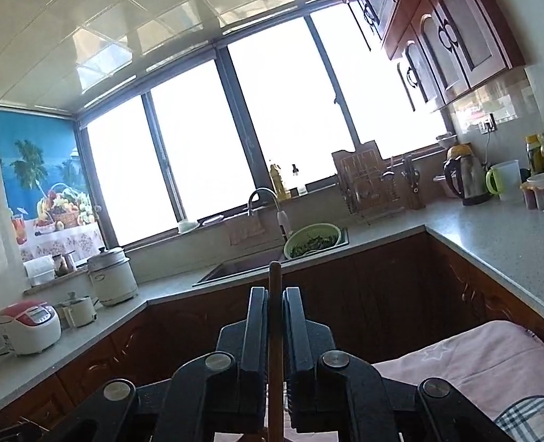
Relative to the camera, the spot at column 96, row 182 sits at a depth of 2.42 m.
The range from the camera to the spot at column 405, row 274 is 1.39 m.
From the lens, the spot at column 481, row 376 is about 0.41 m away.
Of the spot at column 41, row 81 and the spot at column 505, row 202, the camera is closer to the spot at column 505, row 202.
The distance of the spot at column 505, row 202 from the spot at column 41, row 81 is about 2.68 m.
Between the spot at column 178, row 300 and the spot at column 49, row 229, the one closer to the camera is the spot at column 178, row 300.
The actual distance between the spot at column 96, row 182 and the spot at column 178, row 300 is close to 1.46 m.
